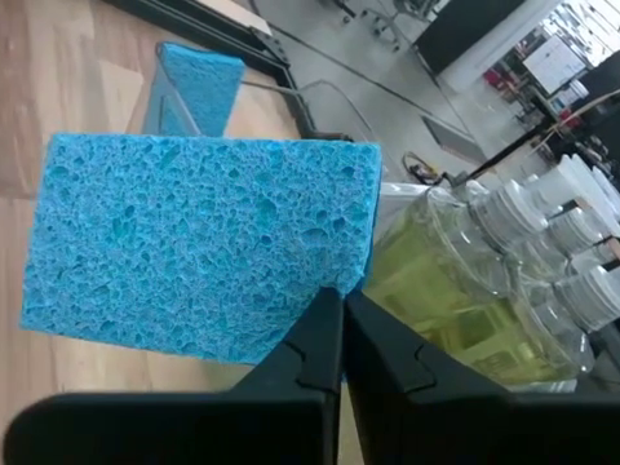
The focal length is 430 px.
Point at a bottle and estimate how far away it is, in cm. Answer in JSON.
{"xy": [517, 337], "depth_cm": 22.7}
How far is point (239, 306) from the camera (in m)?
0.116
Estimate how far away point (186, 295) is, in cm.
12.1
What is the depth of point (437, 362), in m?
0.068
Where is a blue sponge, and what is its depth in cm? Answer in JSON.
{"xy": [195, 231], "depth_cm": 12.2}
